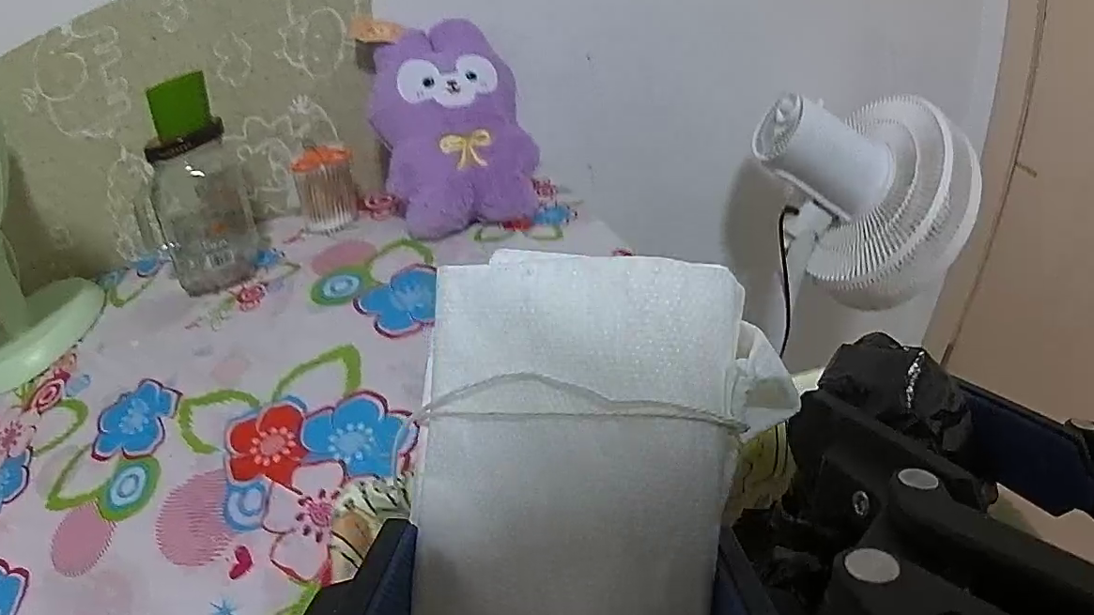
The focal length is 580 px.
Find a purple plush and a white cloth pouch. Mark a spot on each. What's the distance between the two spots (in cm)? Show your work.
Purple plush: pixel (440, 97), depth ≈ 45.0 cm
White cloth pouch: pixel (592, 402), depth ≈ 10.6 cm
Gap across the image ≈ 27.1 cm
Depth gap = 45.0 - 10.6 = 34.4 cm
Straight-line distance = √(gap across the image² + depth gap²) = √(27.1² + 34.4²) = 43.8 cm
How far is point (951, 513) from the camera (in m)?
0.065
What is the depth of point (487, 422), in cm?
11.2
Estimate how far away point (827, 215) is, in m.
0.620
